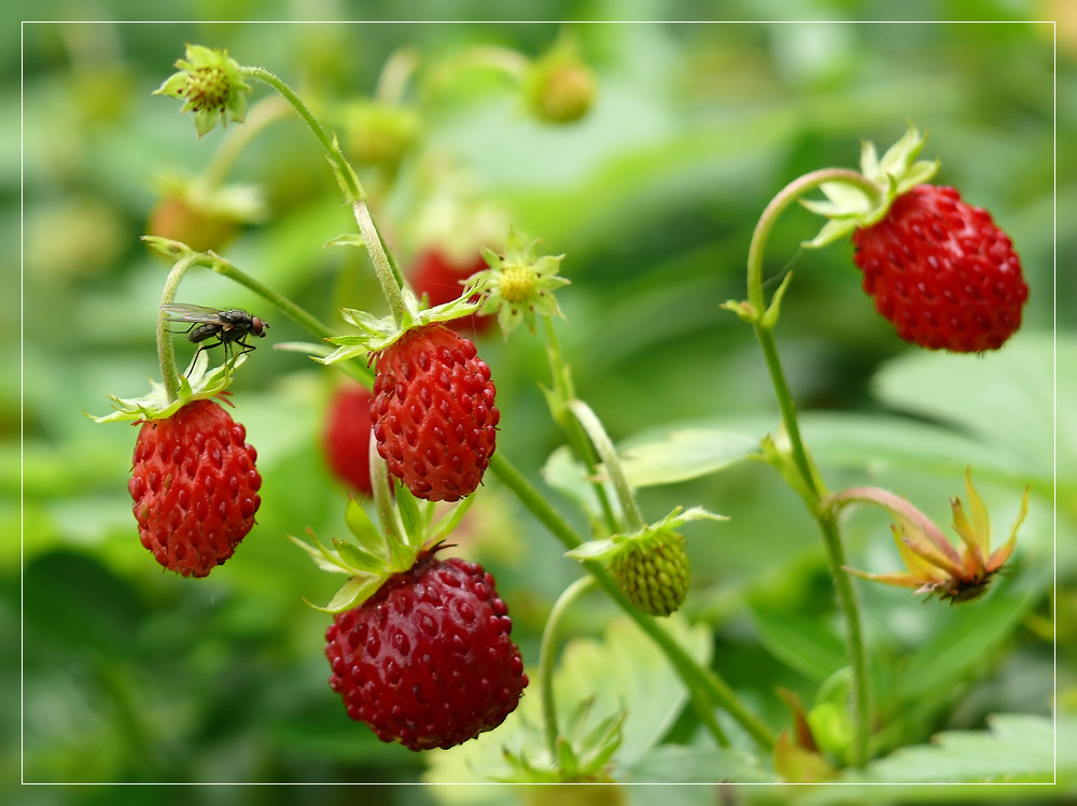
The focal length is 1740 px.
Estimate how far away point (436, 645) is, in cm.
12.0
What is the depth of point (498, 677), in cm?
12.1
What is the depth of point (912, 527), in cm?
11.9
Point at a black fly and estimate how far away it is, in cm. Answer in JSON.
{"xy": [217, 326], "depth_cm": 12.2}
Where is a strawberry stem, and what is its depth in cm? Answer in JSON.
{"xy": [799, 448], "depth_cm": 12.8}
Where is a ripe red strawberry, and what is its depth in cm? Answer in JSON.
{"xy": [429, 656], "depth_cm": 12.0}
